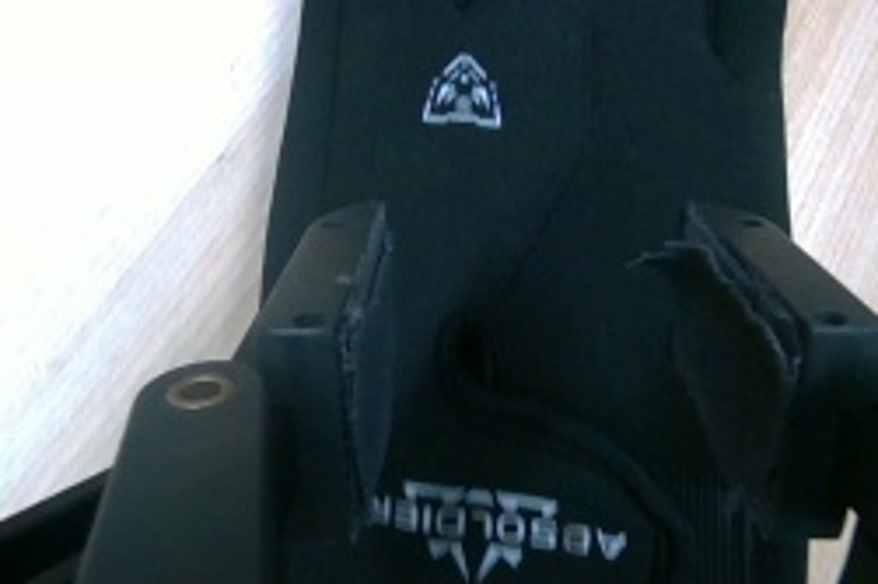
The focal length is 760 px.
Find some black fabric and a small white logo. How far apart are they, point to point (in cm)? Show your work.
Black fabric: pixel (536, 85), depth ≈ 14.3 cm
Small white logo: pixel (463, 103), depth ≈ 13.9 cm
Difference across the image ≈ 1.4 cm
Depth difference = 14.3 - 13.9 = 0.4 cm
Total distance = √(difference across the image² + depth difference²) = √(1.4² + 0.4²) = 1.5 cm
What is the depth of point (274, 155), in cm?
15.9
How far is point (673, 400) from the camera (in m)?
0.128
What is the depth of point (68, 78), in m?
0.155
